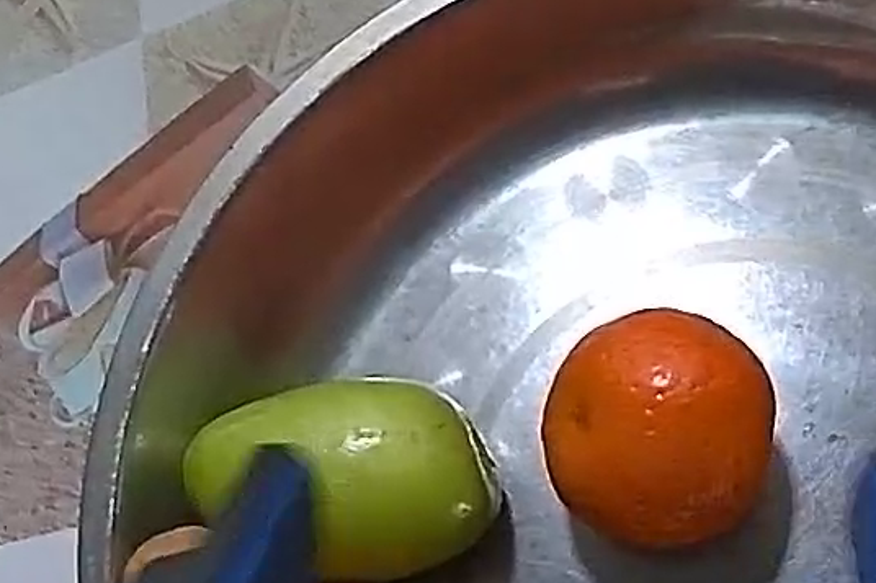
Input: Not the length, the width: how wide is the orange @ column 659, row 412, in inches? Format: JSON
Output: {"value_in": 1.5}
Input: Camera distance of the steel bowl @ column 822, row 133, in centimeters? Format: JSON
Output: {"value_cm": 20.5}
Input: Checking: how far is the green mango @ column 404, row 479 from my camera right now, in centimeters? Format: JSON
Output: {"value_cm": 15.8}
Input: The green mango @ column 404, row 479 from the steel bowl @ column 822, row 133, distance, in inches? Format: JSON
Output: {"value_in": 4.3}
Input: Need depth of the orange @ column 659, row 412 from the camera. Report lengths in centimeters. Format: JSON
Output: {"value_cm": 15.3}
